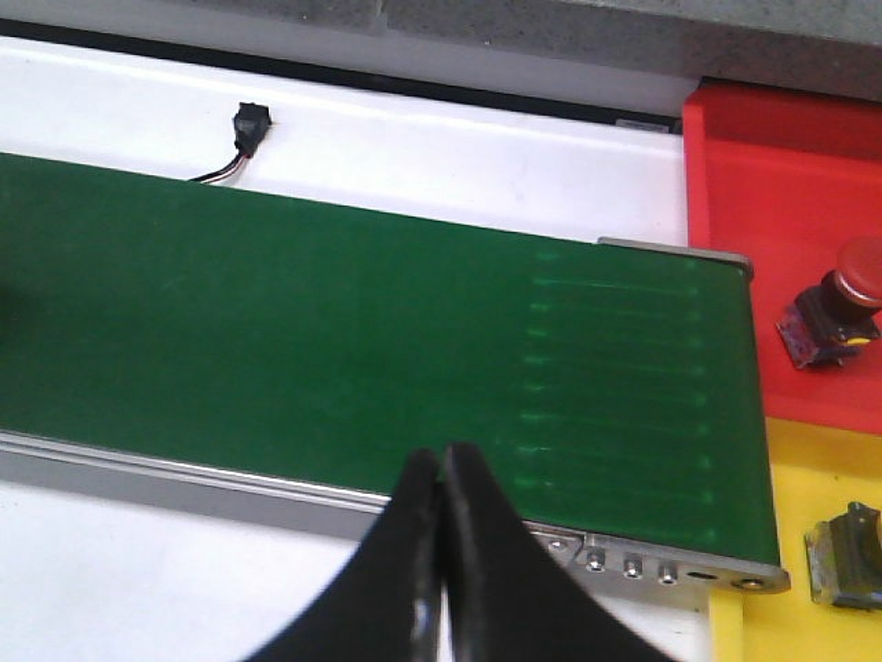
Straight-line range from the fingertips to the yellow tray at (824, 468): 312 mm.
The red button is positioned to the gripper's right.
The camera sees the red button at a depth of 337 mm.
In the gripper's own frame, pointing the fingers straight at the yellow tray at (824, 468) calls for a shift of 196 mm right and 127 mm down.
